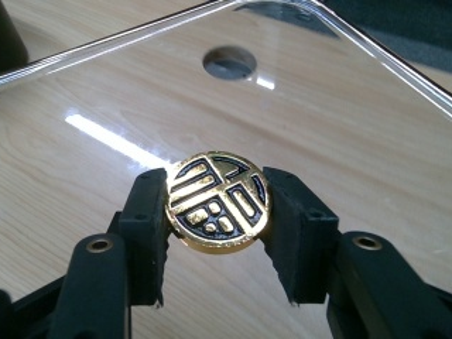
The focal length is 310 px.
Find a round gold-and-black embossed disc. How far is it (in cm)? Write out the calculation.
Position in the image: (218, 208)
Endpoints: (167, 200), (270, 205)
Apparent span = √((270 - 167)² + (205 - 200)²) = 103 px
Actual span ≈ 2.8 cm
Distance = focal length · actual span / apparent span = 310 · 2.8 / 103 = 8.4 cm
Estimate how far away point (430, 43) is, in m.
1.362
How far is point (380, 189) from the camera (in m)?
0.212
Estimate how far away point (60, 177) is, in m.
0.221
